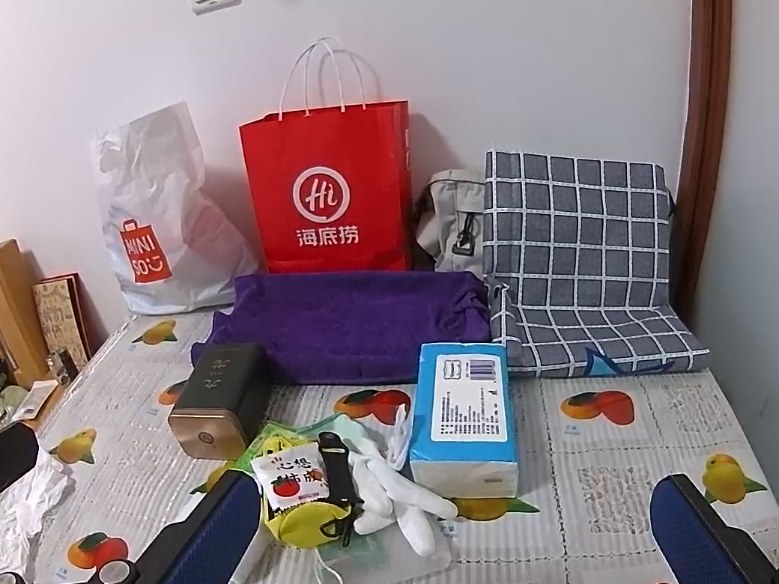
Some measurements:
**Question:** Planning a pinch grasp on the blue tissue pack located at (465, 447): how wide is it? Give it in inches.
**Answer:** roughly 3.4 inches

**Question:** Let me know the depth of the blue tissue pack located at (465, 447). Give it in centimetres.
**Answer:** roughly 37.1 centimetres

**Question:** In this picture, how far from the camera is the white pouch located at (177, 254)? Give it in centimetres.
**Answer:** roughly 56.4 centimetres

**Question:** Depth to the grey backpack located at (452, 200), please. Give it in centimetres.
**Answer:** roughly 64.1 centimetres

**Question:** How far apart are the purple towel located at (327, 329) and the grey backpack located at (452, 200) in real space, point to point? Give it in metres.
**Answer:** roughly 0.253 metres

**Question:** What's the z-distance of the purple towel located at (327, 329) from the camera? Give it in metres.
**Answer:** roughly 0.603 metres

